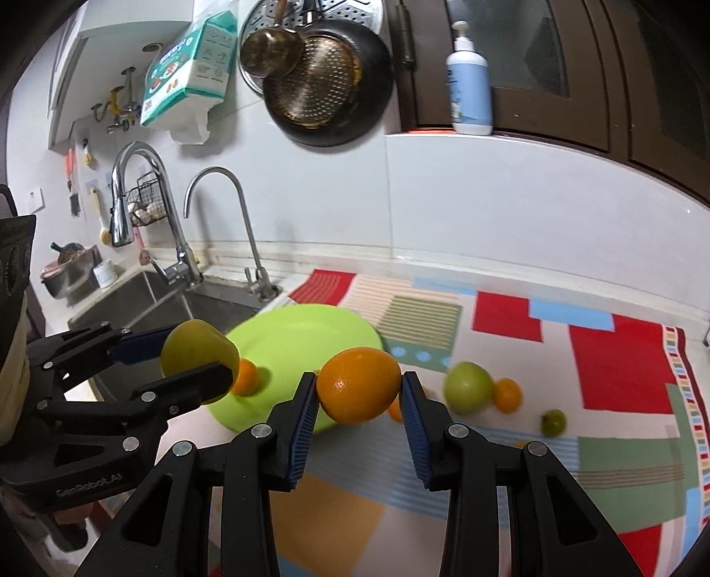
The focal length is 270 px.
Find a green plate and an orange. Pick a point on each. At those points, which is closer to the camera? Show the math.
Green plate: at (289, 341), depth ≈ 35.8 cm
Orange: at (358, 383), depth ≈ 10.6 cm
Compare the depths: 10.6 < 35.8
Answer: orange
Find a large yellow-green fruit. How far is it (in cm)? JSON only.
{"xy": [193, 345], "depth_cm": 12.6}
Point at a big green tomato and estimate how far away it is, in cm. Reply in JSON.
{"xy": [469, 385], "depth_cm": 22.4}
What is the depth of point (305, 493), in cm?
18.9
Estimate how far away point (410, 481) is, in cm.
19.3
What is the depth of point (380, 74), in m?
0.276
